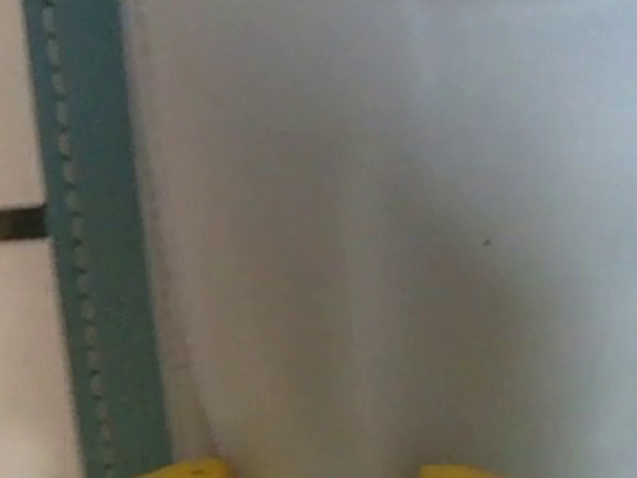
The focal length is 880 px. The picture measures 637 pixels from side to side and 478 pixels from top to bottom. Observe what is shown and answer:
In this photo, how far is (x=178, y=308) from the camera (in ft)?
0.31

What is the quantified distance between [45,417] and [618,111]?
72 mm

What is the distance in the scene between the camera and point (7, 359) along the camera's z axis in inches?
3.97

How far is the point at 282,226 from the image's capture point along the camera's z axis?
90 mm

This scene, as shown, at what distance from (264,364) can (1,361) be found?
0.03 meters

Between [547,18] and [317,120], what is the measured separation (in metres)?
0.02

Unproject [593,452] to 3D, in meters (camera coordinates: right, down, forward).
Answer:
(0.030, 0.024, 0.098)

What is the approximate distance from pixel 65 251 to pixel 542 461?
0.187 ft

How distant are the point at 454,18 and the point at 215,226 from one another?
0.03m

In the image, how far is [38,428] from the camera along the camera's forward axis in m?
0.10

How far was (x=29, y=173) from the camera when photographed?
0.09 metres

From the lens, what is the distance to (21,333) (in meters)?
0.10

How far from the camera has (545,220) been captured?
0.296 ft

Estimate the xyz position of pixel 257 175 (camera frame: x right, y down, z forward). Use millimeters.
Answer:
(-6, -6, 88)

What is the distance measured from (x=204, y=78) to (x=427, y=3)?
0.02 m

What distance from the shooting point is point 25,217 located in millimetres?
95

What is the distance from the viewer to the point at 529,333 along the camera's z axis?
0.09m

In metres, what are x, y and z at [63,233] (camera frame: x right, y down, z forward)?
(-0.027, -0.001, 0.092)
